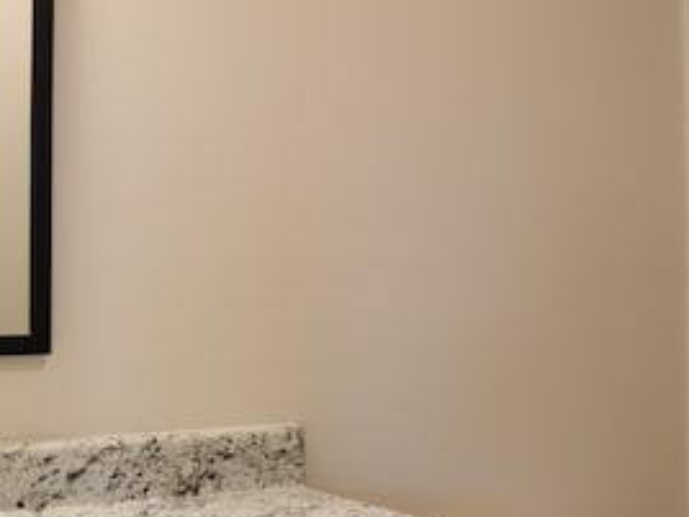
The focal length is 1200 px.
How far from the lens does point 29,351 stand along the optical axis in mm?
1794

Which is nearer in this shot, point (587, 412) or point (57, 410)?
point (57, 410)

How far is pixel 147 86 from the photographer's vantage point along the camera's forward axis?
75.0 inches

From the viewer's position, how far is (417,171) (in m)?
2.18

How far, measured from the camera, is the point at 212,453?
1903mm

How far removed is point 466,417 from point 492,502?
177 millimetres

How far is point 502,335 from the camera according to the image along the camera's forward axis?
2.28m

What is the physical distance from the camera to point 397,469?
2.15 meters

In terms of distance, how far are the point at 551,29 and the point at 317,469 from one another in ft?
3.18

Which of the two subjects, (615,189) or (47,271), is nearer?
(47,271)

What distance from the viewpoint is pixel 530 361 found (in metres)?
2.32

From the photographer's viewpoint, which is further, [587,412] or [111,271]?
[587,412]

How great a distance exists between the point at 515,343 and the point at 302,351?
47cm

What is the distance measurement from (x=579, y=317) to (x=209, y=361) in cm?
81

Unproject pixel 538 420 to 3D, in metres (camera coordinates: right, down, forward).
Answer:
(0.37, 0.31, 2.33)

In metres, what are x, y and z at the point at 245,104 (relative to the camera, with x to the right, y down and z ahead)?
(-0.16, -0.26, 1.99)

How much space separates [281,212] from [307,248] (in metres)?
0.08

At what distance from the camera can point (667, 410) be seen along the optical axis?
2529mm

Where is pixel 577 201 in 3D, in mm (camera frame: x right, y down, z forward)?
(456, -111, 2391)

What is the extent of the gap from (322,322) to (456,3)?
65 cm

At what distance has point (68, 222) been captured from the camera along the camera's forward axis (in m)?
1.84
